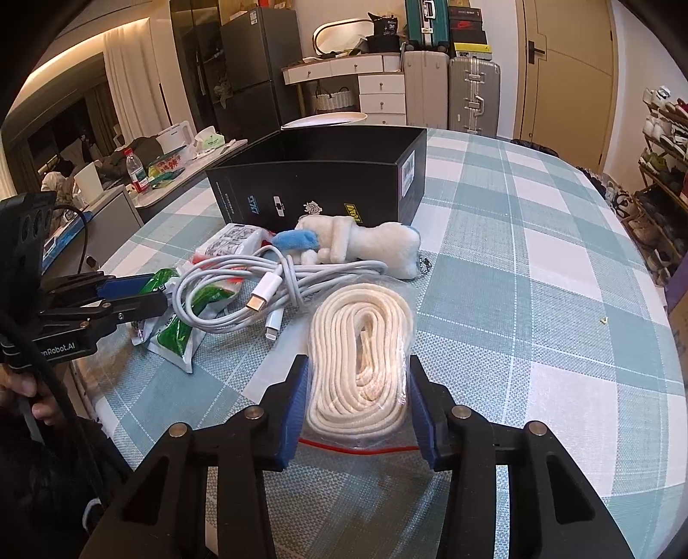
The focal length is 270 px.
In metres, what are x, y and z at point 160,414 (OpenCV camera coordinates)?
(-0.124, 0.073, 0.120)

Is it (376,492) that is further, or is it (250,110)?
(250,110)

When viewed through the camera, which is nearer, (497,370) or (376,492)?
(376,492)

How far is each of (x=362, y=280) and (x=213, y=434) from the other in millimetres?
125

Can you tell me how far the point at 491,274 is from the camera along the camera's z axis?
0.176 m

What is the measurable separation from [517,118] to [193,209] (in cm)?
238.4

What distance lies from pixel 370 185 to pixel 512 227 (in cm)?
15.3

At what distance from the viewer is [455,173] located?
303 mm

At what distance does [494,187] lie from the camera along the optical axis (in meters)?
0.275

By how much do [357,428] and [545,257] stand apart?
205 mm

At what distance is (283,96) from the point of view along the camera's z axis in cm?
170.4

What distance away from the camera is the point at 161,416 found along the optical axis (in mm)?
119

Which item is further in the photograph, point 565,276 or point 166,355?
point 565,276

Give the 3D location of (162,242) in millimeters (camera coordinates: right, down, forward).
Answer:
(-243, -69, 258)

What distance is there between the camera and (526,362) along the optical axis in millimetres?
128

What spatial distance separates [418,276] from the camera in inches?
7.12

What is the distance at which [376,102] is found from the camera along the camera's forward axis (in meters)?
1.533
